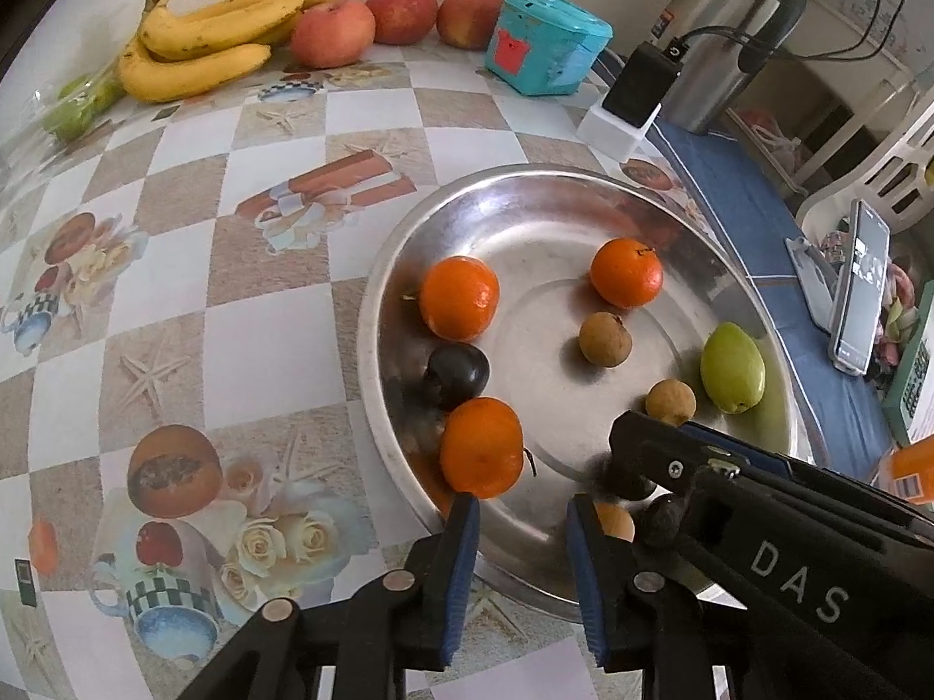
If a divider is placed between the small brown fruit at (605, 341) and the dark fruit at (458, 368), on which side of it in the image does the dark fruit at (458, 368) end up, left or right?
=> left
After mirroring the image left-to-right, would the small brown fruit at (605, 341) sit to the left or right of the dark fruit at (458, 368)?
=> left
